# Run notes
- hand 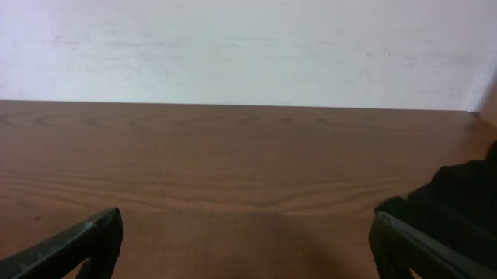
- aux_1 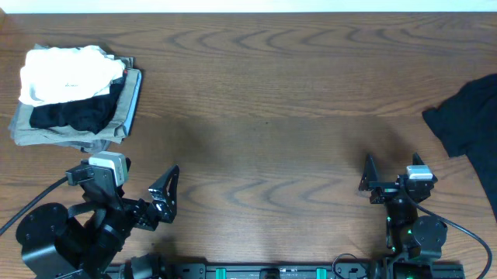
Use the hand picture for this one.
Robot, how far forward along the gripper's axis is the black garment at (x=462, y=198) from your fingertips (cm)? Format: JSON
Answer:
{"estimate_cm": 19.8}
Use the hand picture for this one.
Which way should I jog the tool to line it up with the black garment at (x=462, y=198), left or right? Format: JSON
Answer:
{"estimate": "right"}
